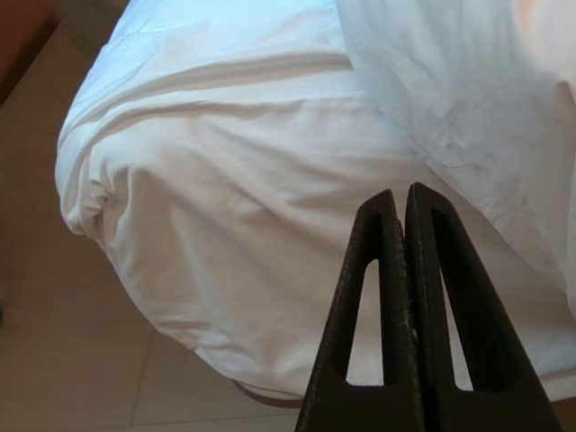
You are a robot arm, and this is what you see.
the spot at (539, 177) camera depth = 0.244 meters
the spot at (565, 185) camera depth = 0.236 meters
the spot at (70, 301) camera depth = 1.051 meters
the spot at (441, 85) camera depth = 0.289 meters
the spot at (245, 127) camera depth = 0.406 meters
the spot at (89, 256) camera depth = 1.117 meters
